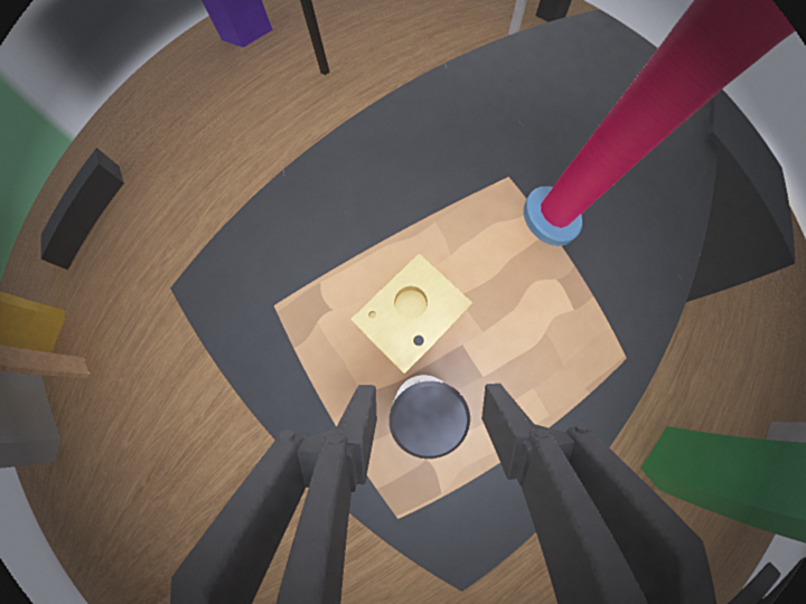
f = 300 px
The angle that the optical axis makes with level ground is 78 degrees.
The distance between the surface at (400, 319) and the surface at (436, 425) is 12.5 centimetres.
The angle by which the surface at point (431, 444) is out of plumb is 90 degrees.
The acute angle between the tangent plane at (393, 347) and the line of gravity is 90 degrees.
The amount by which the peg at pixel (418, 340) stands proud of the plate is 0.6 centimetres.
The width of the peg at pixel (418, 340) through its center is 1.2 centimetres.
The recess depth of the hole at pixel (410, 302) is 2.0 centimetres.
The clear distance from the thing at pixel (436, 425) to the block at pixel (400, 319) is 0.9 centimetres.
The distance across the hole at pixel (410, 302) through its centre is 3.6 centimetres.
